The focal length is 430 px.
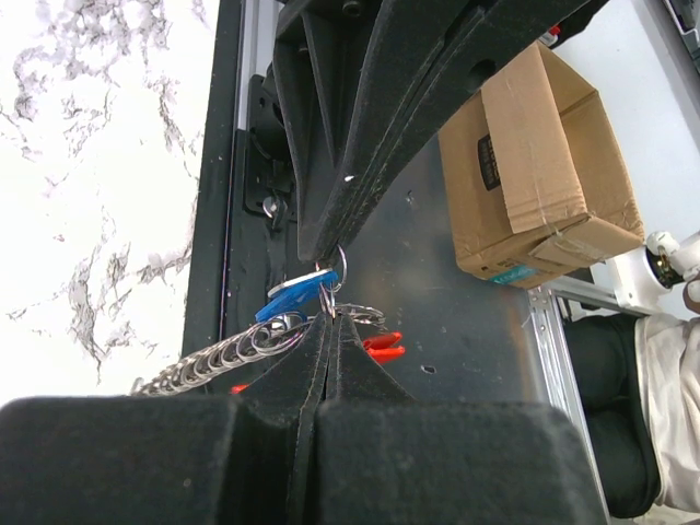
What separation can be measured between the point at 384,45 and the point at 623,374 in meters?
0.966

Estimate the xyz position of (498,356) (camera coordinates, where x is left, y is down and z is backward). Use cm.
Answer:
(-21.2, 12.9, -62.3)

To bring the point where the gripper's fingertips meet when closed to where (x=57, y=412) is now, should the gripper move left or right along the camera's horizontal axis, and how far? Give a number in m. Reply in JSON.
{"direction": "left", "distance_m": 0.017}

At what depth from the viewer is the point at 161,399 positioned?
1.32 inches

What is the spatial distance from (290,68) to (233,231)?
32.4 cm

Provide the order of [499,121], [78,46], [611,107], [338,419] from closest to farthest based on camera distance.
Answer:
[338,419]
[78,46]
[499,121]
[611,107]

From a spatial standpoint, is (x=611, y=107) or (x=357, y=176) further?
(x=611, y=107)

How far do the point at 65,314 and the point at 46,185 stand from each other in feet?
0.382

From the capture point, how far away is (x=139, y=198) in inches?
16.06

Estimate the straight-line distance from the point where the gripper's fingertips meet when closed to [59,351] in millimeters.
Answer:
289

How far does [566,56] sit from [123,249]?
2.855 meters

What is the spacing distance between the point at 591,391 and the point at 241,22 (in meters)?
0.903

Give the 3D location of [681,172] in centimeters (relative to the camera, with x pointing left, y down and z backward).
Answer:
(-149.7, -43.4, -192.6)

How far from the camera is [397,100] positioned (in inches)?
4.60

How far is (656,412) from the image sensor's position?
809 mm

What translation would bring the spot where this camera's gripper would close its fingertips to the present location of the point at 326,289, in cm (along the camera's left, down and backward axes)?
(0.3, -1.1, -0.7)

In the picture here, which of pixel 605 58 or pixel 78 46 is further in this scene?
pixel 605 58

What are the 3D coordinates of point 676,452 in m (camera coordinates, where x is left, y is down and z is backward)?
(-0.602, 0.343, -0.788)

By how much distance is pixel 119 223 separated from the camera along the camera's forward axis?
1.276 feet

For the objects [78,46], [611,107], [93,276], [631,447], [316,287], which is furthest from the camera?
[611,107]

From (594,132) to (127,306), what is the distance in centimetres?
69.7

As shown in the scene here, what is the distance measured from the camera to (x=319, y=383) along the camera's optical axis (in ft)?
0.282

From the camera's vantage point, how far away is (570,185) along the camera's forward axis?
19.21 inches

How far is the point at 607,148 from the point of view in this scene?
25.59 inches

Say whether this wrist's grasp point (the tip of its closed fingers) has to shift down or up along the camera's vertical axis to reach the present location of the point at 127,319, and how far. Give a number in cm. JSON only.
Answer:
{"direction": "down", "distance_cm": 2.6}

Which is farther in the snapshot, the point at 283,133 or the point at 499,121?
the point at 499,121

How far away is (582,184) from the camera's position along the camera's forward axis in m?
0.669
